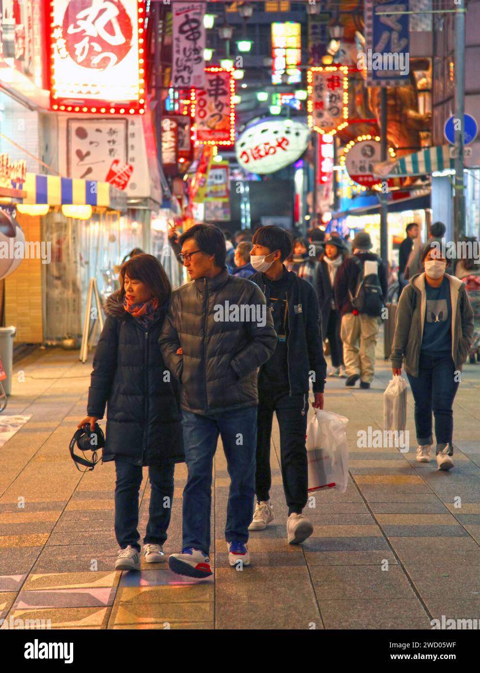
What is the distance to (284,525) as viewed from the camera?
5.67 m

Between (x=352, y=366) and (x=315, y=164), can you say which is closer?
(x=352, y=366)

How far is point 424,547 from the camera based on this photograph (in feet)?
16.8

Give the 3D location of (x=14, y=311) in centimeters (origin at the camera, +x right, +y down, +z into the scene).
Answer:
(-423, -47, 1619)

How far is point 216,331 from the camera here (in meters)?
4.59

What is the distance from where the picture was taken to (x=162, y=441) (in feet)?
15.6

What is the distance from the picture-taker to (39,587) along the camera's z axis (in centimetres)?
458

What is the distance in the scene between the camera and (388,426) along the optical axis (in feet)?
23.6

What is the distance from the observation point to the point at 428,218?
75.8 feet

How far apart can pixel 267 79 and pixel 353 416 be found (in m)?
38.5

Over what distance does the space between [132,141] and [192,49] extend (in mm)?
4674

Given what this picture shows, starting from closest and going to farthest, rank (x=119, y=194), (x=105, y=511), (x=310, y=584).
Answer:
(x=310, y=584) < (x=105, y=511) < (x=119, y=194)

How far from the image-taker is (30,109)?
607 inches

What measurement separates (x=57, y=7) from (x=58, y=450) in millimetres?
9504

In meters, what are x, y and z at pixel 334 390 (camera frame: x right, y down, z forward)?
(1.23, 0.71, 11.29)

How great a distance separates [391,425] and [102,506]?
2.51 m

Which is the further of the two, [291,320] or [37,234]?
[37,234]

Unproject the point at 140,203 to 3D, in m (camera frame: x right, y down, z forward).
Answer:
(-1.93, -2.59, 16.75)

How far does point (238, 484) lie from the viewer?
188 inches

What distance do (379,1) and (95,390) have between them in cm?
1534

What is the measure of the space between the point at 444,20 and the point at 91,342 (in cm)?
1234

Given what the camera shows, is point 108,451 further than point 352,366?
No

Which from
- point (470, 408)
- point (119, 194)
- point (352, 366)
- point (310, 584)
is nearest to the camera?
point (310, 584)
